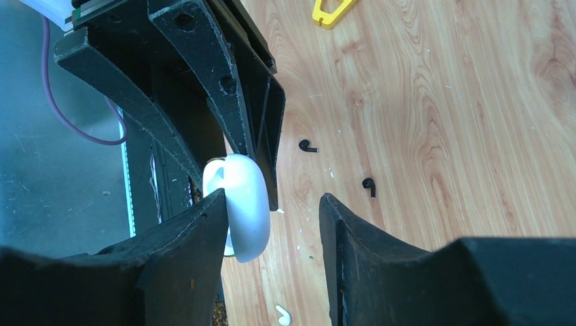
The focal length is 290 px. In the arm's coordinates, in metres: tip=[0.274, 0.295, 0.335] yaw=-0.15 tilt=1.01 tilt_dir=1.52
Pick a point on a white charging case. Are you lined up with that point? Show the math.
White charging case: at (233, 173)
Going straight down, the gripper lands at: (317, 198)
Error right in the picture ≈ -0.016 m
Error up in the picture ≈ 0.011 m
Picture right, in the arm's axes = (cos(yaw), sin(yaw)) = (cos(-0.15), sin(-0.15)) = (0.989, -0.149)
Picture up, in the arm's axes = (-sin(yaw), cos(yaw)) = (0.149, 0.989)
Move = error right × picture right + error up × picture up = -0.016 × (0.989, -0.149) + 0.011 × (0.149, 0.989) = (-0.014, 0.013) m
Target = tip + move = (0.274, 0.295) + (-0.014, 0.013) = (0.260, 0.308) m
Distance to move = √((-0.014)² + 0.013²) = 0.019 m
Lined up (within 0.02 m)? 0.019 < 0.02, so yes
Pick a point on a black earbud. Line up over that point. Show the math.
Black earbud: at (369, 183)
Going straight down, the gripper lands at: (317, 198)
Error right in the picture ≈ 0.080 m
Error up in the picture ≈ 0.022 m
Picture right, in the arm's axes = (cos(yaw), sin(yaw)) = (cos(-0.15), sin(-0.15)) = (0.989, -0.149)
Picture up, in the arm's axes = (-sin(yaw), cos(yaw)) = (0.149, 0.989)
Move = error right × picture right + error up × picture up = 0.080 × (0.989, -0.149) + 0.022 × (0.149, 0.989) = (0.082, 0.010) m
Target = tip + move = (0.274, 0.295) + (0.082, 0.010) = (0.356, 0.305) m
Distance to move = √(0.082² + 0.010²) = 0.083 m
Lined up before the move (within 0.02 m)? 0.083 ≥ 0.02, so no
